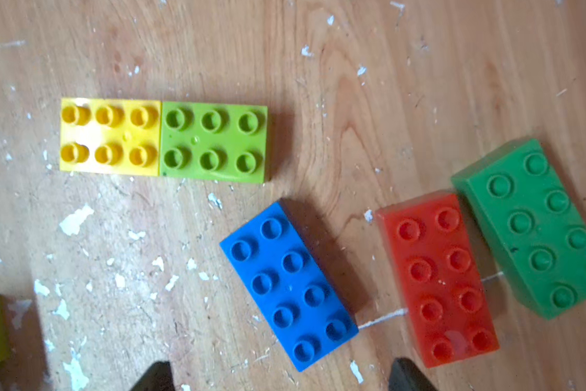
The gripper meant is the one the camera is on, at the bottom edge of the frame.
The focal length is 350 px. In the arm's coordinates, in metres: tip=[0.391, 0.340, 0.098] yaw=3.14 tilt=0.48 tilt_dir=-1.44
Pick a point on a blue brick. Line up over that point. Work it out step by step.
Blue brick: pixel (290, 285)
Where the gripper would land: (294, 306)
Gap right in the picture ≈ -0.003 m
Gap up in the picture ≈ 0.008 m
Picture right, in the arm's axes = (cos(yaw), sin(yaw)) = (cos(3.14), sin(3.14)) = (-1.000, 0.002)
Picture up, in the arm's axes = (-sin(yaw), cos(yaw)) = (-0.002, -1.000)
Move = gap right × picture right + gap up × picture up = -0.003 × (-1.000, 0.002) + 0.008 × (-0.002, -1.000) = (0.003, -0.008) m
New position = tip + move = (0.391, 0.340) + (0.003, -0.008) = (0.394, 0.332) m
Distance to move = √(0.003² + (-0.008)²) = 0.009 m
Lined up before the move (within 0.02 m)? 0.009 < 0.02, so yes
